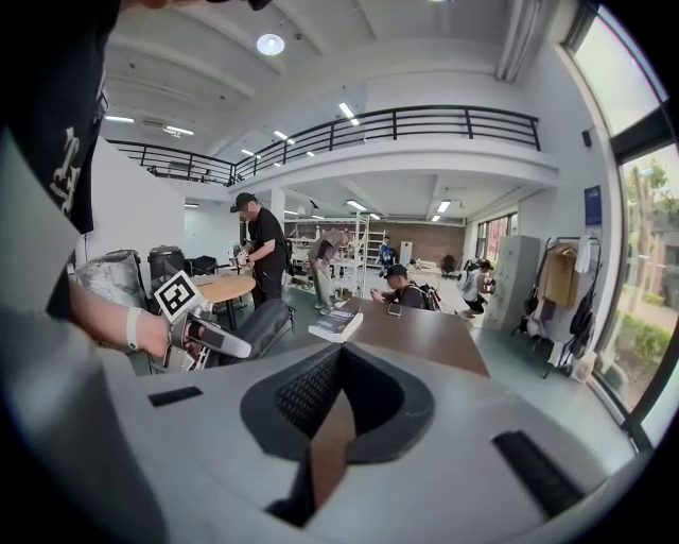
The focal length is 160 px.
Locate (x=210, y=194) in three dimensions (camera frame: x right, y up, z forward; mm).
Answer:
(-4049, 2211, 3851)

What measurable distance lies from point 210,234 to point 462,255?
9768 mm

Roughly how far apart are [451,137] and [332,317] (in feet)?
10.288

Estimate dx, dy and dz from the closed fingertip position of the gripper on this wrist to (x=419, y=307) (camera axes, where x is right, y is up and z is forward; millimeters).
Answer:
(737, -331, 1294)

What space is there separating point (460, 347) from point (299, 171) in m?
3.644

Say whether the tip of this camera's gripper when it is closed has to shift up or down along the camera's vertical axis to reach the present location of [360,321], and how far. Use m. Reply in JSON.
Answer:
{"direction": "down", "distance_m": 0.249}

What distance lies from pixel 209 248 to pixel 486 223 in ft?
32.408

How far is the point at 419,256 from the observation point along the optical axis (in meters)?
6.566

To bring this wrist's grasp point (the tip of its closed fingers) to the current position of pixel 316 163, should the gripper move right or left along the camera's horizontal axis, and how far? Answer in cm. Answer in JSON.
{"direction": "left", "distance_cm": 47.6}

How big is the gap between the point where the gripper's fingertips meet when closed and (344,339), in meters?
0.635

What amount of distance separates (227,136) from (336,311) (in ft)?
25.474

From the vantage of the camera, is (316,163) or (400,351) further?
(316,163)

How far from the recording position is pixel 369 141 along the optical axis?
250.8 cm

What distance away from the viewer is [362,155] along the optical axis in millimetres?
2337

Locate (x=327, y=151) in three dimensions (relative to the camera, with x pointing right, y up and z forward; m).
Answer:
(-0.329, 2.531, 3.057)

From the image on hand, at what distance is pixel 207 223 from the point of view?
457.7 cm

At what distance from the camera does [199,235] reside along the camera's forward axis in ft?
14.488

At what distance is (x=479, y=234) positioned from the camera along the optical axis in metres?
4.975

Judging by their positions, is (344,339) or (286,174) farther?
(286,174)

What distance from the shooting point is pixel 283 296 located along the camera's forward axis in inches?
129.93

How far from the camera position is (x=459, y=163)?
5.783ft

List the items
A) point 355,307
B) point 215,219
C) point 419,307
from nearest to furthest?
point 355,307 < point 419,307 < point 215,219

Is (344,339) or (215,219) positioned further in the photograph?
(215,219)

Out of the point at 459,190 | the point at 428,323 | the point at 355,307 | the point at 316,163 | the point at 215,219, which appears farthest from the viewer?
the point at 215,219

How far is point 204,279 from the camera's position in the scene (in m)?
1.424

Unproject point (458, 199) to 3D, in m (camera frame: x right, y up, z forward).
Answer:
(3.223, 1.871, 3.658)

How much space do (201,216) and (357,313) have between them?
638.4cm
